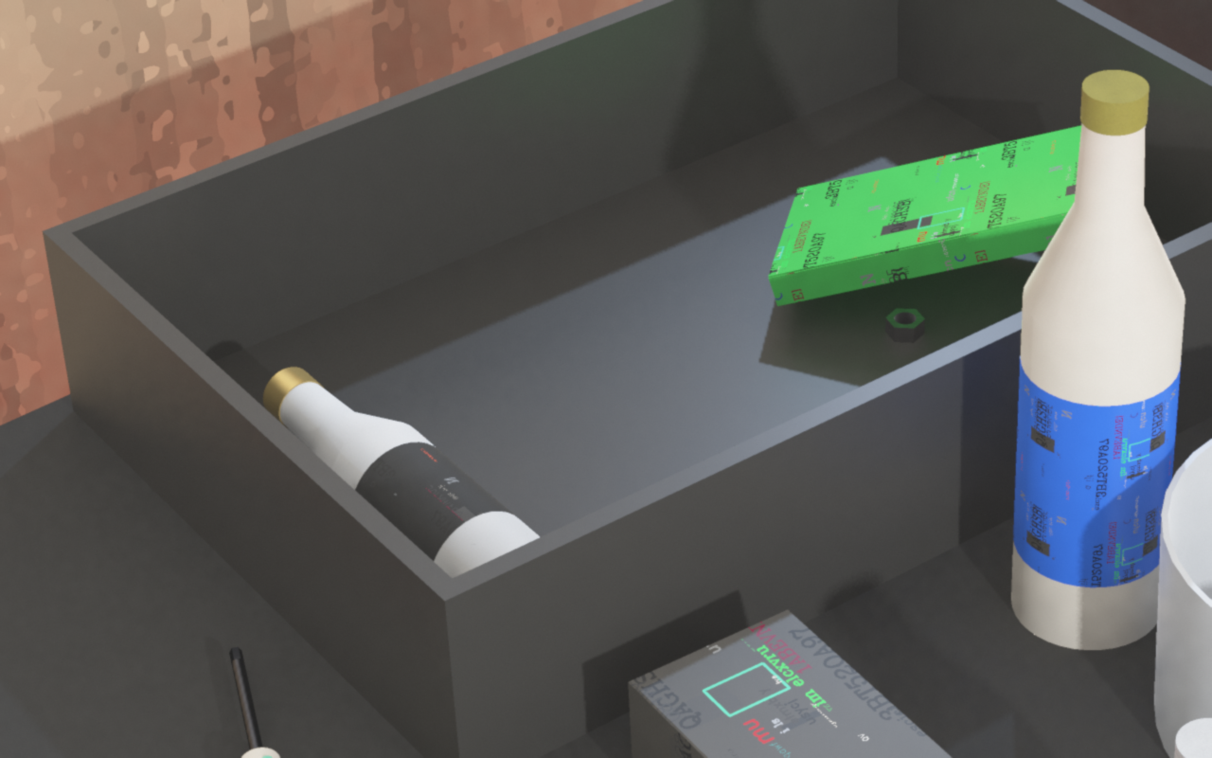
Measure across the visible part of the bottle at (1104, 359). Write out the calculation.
Real size ≈ 7.5 cm
Endpoints: (1021, 354), (1180, 365)
Size in pixels = sqrt((1180 - 1021)^2 + (365 - 354)^2) = 159 px
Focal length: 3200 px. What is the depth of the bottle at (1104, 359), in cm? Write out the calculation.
Distance from the camera = focal length * real size / size in pixels = 3200 * 7.5 / 159 = 150.9 cm
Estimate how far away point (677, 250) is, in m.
1.898
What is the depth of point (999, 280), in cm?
185.7
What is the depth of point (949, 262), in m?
1.783
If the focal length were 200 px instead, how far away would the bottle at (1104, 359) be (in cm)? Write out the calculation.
Distance from the camera = focal length * real size / size in pixels = 200 * 7.5 / 159 = 9.4 cm
